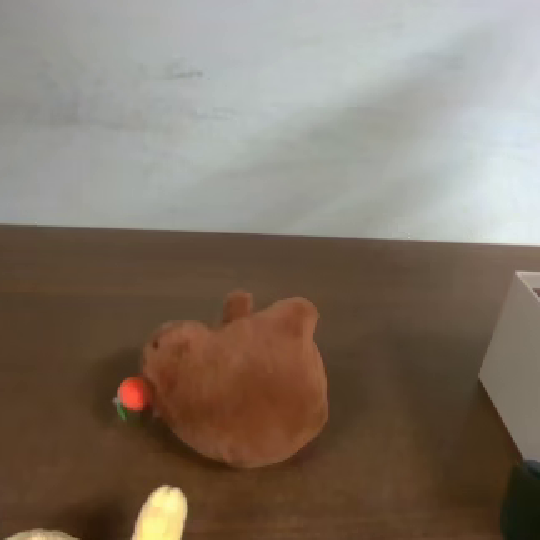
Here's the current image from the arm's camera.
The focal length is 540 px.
Q1. In a straight line, how far is the brown plush toy at pixel <237, 382> from the fingertips?
A1. 202 millimetres.

